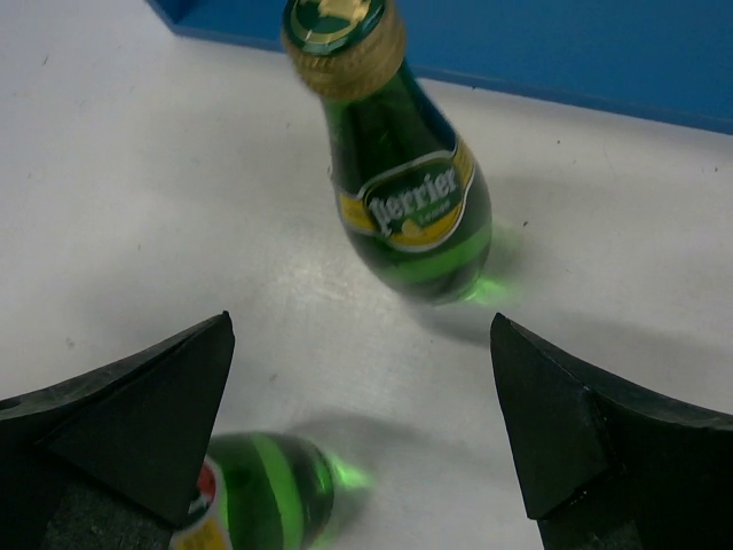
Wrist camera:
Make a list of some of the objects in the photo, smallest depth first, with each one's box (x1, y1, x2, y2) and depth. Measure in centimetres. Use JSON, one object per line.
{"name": "green glass bottle", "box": [282, 0, 491, 301], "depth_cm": 15.0}
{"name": "green glass bottle", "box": [170, 433, 338, 550], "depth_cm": 18.2}
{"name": "blue box", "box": [149, 0, 733, 134], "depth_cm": 26.4}

